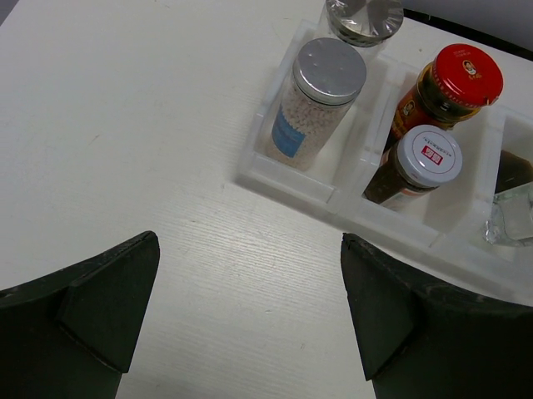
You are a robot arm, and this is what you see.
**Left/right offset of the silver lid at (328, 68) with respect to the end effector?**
57 mm right

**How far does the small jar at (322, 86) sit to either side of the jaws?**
51 mm right

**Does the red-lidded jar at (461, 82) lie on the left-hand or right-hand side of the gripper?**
right

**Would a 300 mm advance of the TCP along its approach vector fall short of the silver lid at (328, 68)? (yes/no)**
no

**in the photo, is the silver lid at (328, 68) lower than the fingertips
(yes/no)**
no

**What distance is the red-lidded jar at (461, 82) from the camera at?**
285 mm

